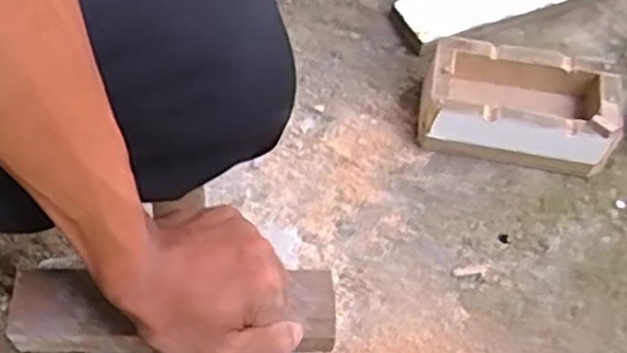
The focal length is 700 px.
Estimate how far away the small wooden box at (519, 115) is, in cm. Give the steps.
Opposite edges: (421, 88), (623, 123)
Physical size ≈ 19.6 cm
Apparent size = √((623 − 421)² + (123 − 88)²) = 205 px
Depth = focal length × physical size ÷ apparent size = 700 × 19.6 ÷ 205 = 66.9 cm
